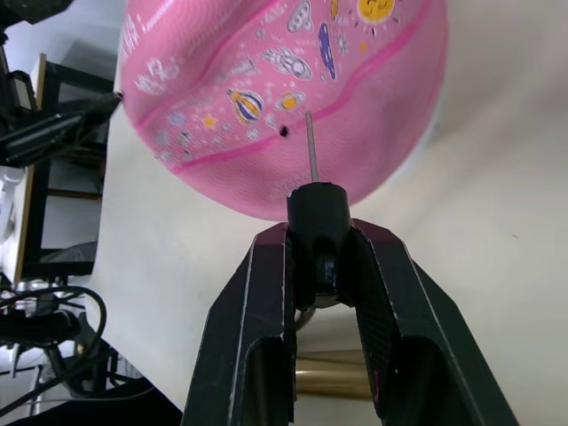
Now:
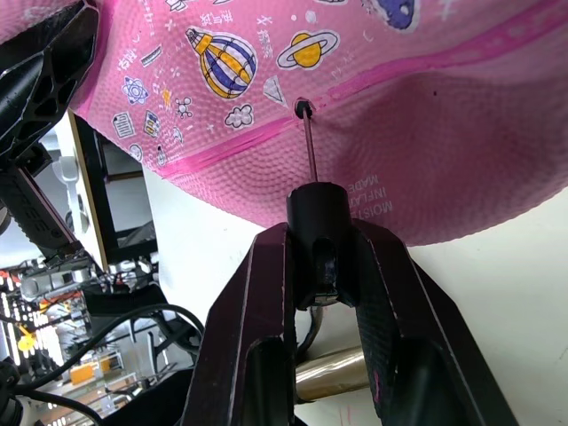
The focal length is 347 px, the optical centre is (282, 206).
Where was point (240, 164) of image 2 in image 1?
[233, 169]
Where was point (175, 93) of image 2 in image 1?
[206, 118]
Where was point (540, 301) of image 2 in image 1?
hidden
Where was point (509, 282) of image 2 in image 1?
hidden
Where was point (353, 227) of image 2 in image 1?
on the gripper
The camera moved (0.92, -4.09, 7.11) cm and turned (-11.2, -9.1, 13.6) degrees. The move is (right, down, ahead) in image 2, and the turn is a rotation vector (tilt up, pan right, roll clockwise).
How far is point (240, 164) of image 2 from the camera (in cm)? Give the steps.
Match in image 1: (233, 169)
Lens distortion: small
With the camera's turn undone = (233, 169) rotated by (11.2, 9.1, -13.6) degrees = (272, 106)
Shift in y = 106 − 164 = -58 px
Pixels from centre = 106 − 206 = -100 px
Depth = (focal length × move down − pixels from centre × move ahead) ÷ shift = (347 × (-4.09) − (-100) × 7.11) ÷ (-58) = (-1419.23 − (-711)) ÷ (-58) = -708.23 ÷ (-58) = 12.2 cm
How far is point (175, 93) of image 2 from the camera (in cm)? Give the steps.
Match in image 1: (206, 118)
Lens distortion: small
With the camera's turn undone = (206, 118) rotated by (11.2, 9.1, -13.6) degrees = (231, 60)
Shift in x = 231 − 175 = 56 px
Pixels from centre = 231 − 282 = -51 px
Depth = (focal length × move right − pixels from centre × move ahead) ÷ shift = (347 × 0.92 − (-51) × 7.11) ÷ 56 = (319.24 − (-362.61)) ÷ 56 = 681.85 ÷ 56 = 12.2 cm
